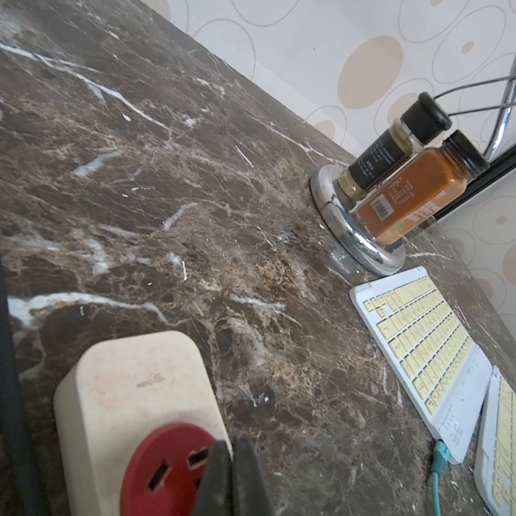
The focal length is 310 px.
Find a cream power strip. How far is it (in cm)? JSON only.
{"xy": [137, 386], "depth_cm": 10.0}
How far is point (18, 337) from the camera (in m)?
0.114
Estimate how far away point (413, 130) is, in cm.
29.8
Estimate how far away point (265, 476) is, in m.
0.144
